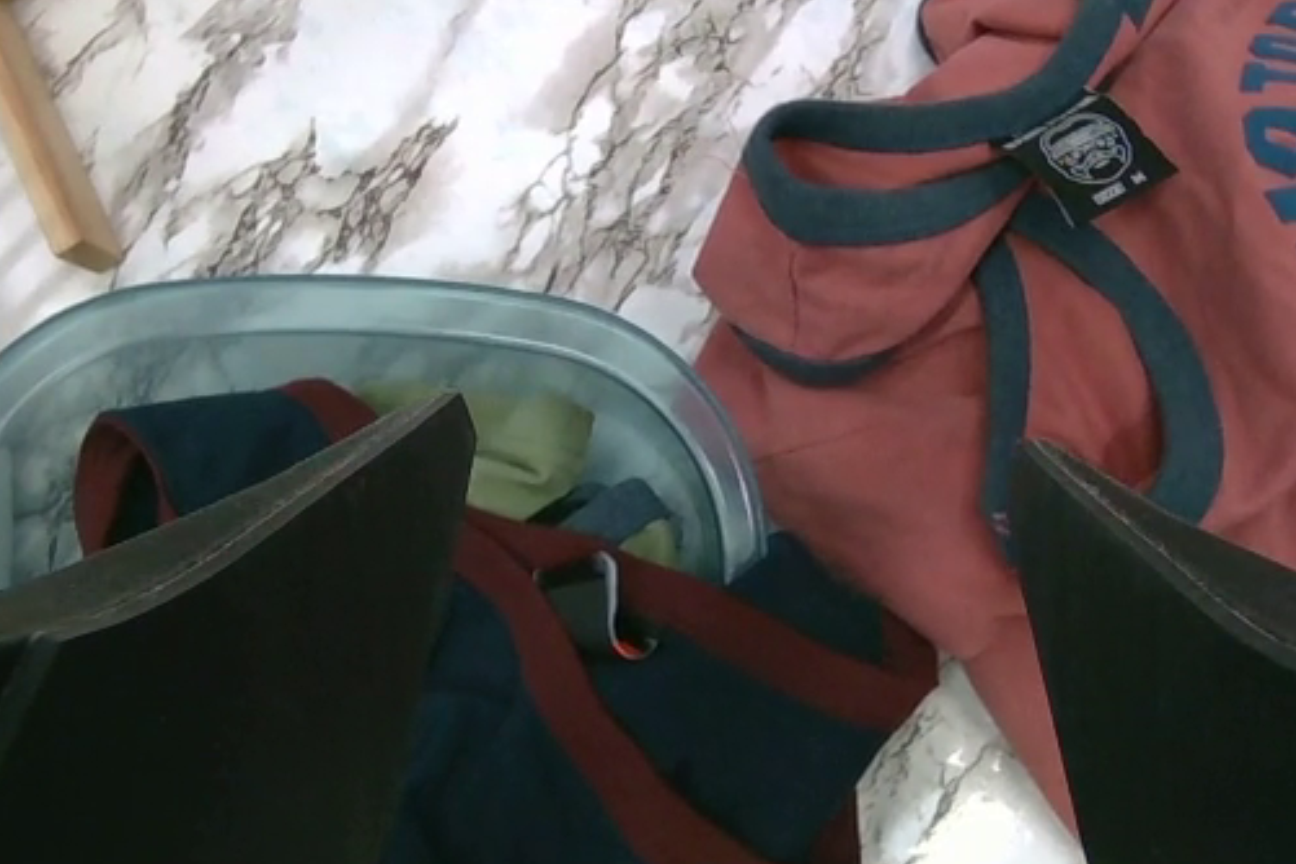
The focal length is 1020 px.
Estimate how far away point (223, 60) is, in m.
0.411
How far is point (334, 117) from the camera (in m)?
0.401
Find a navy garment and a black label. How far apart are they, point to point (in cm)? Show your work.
Navy garment: pixel (663, 800), depth: about 24.9 cm
Black label: pixel (1087, 156), depth: about 29.4 cm
Offset across the image: about 20.5 cm
Depth offset = 29.4 - 24.9 = 4.5 cm
Total distance = sqrt(offset across the image^2 + depth offset^2) = sqrt(20.5^2 + 4.5^2) = 21.0 cm
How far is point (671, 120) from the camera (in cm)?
39.2
